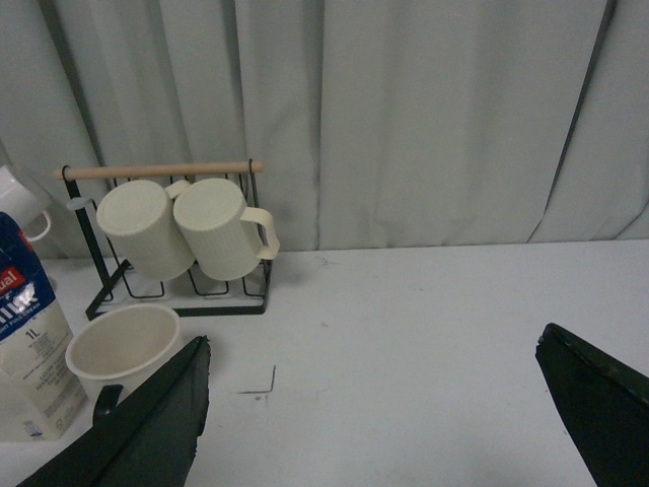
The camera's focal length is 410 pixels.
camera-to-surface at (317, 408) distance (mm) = 384
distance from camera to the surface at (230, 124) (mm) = 488
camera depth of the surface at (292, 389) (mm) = 404
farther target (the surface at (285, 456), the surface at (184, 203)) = surface at (184, 203)
